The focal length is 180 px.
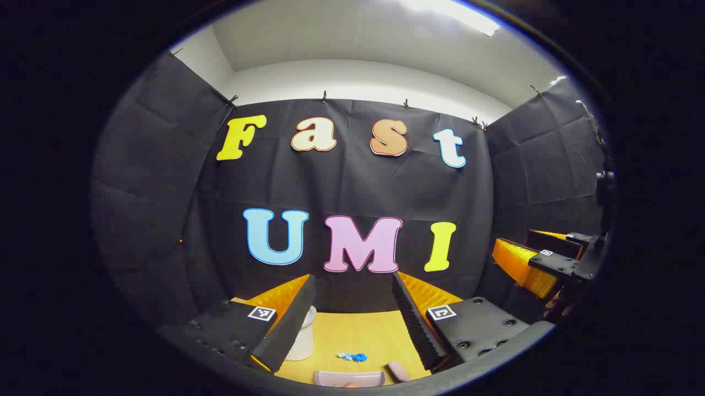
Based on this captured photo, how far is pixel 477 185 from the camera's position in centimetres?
86.1

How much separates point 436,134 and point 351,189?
649mm

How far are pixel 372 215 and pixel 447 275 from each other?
23.04 inches

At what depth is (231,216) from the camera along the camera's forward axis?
2.512 ft

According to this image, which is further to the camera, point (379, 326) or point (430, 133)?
point (430, 133)

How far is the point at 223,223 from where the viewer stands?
2.492 ft

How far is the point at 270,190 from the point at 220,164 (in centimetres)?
40.7

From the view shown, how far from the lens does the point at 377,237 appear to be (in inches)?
31.08

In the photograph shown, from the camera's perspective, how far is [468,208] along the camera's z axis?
0.84 m

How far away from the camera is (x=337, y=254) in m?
0.77

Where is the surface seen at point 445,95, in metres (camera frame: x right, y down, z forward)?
(0.909, -1.155, 1.241)

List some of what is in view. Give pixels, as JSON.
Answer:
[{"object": "white garbage bin", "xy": [302, 338]}, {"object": "wooden table", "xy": [363, 333]}]

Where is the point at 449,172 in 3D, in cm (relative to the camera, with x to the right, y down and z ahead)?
(54.2, -17.5, 86.3)

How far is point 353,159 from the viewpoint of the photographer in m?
0.85

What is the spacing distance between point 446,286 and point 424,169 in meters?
0.77

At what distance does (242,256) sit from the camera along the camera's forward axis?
74.7 centimetres
